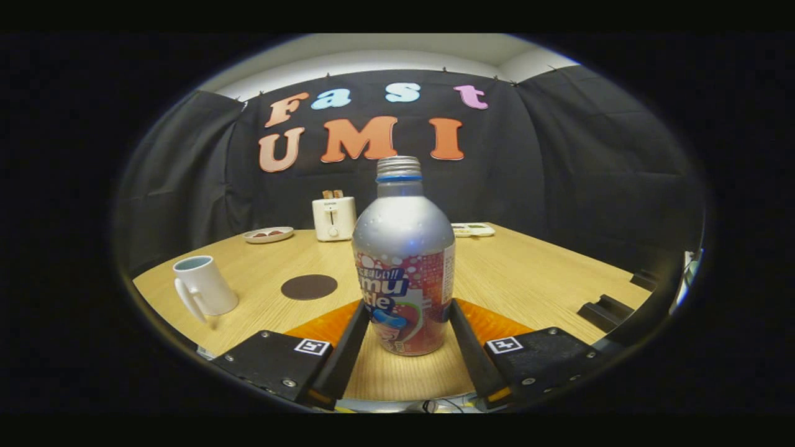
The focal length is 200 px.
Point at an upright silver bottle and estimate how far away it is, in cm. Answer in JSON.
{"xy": [403, 261], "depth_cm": 10.6}
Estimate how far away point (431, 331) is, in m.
0.129
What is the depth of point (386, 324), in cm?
12.5
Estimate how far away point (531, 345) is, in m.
0.066
